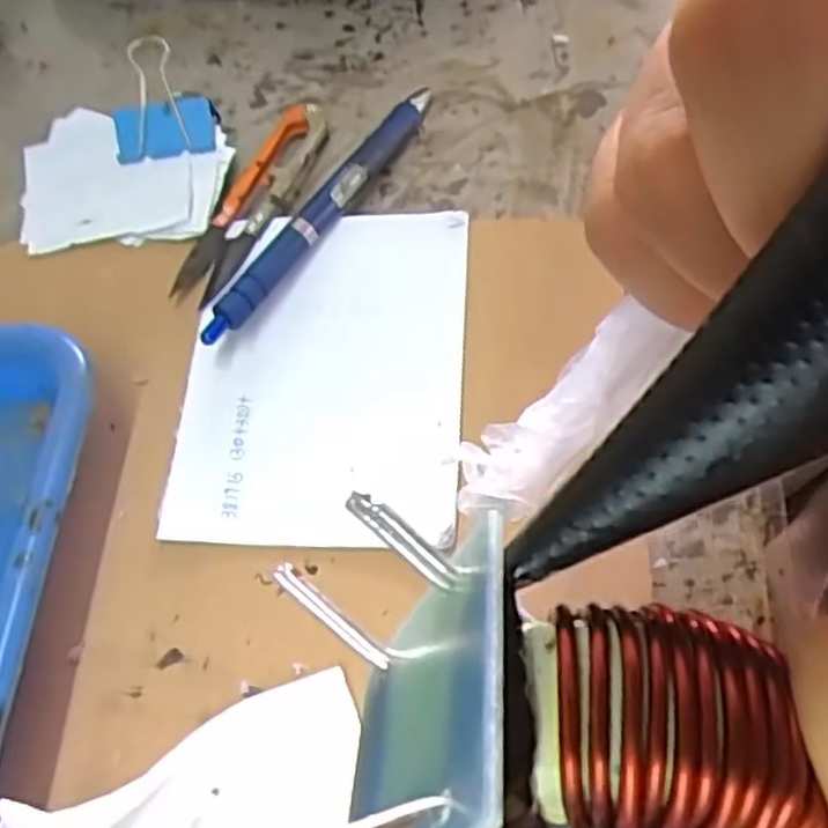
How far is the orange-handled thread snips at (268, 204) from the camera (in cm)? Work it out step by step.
Edges: (319, 108), (179, 301)
True size ~ 9.3 cm
Size in pixels = sqrt((319 - 179)**2 + (301 - 108)**2) = 238 px
Focal length ~ 820 px
Distance from the camera = focal length * true size / size in pixels = 820 * 9.3 / 238 = 32.0 cm
